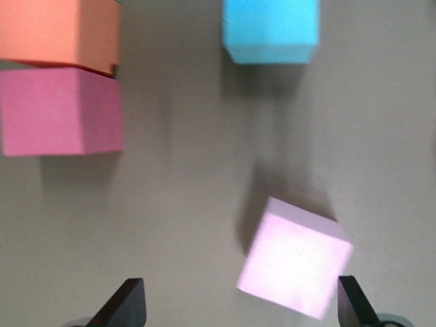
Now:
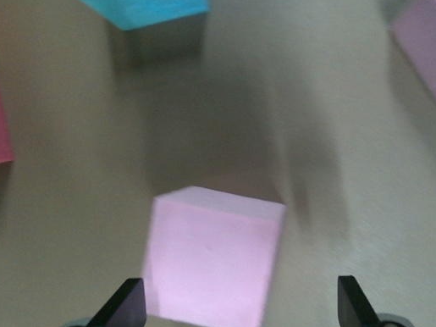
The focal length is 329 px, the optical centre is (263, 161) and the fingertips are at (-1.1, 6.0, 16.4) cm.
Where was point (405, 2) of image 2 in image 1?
out of view
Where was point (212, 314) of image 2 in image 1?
[292, 299]
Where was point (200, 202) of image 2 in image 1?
[299, 220]
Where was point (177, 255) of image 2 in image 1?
[276, 255]
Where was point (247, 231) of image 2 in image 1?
[329, 246]
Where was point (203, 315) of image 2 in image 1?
[286, 299]
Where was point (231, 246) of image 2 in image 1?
[316, 255]
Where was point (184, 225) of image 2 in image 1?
[285, 235]
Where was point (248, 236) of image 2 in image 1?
[329, 250]
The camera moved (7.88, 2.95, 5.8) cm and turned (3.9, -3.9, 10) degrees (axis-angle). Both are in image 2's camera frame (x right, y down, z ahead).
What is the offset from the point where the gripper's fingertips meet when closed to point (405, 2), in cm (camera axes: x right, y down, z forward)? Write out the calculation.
In image 1: out of view, so can't triangulate
Estimated depth ~ 20.5 cm
Right of the camera ~ 8.9 cm
Down from the camera ~ -10.1 cm
From the fingertips = (right, down, depth) - fingertips = (8.9, -10.1, 20.5) - (-1.1, 6.0, 16.4) = (10.0, -16.1, 4.1) cm
Between the fingers? no
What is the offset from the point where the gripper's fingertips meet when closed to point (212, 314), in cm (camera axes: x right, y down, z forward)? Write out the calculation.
In image 1: (292, 299)
Lens distortion: small
With the camera's turn undone = (292, 299) rotated by (-3.9, 3.9, -10) degrees = (343, 318)
Disparity in x = 343 - 212 = 131 px
Pixels from centre = 343 - 263 = 80 px
Depth = (focal length * move right - pixels from centre * move ahead) / disparity = (329 * 7.88 - 80 * 5.8) / 131 = (2592.52 - 464) / 131 = 2128.52 / 131 = 16.2 cm
Right of the camera = (x - centre x) * depth / focal length = (212 - 263) * 16.2 / 329 = -2.5 cm
Down from the camera = (y - centre y) * depth / focal length = (314 - 161) * 16.2 / 329 = 7.5 cm
From the fingertips = (right, down, depth) - fingertips = (-2.5, 7.5, 16.2) - (-1.1, 6.0, 16.4) = (-1.4, 1.5, -0.2) cm
Between the fingers? maybe
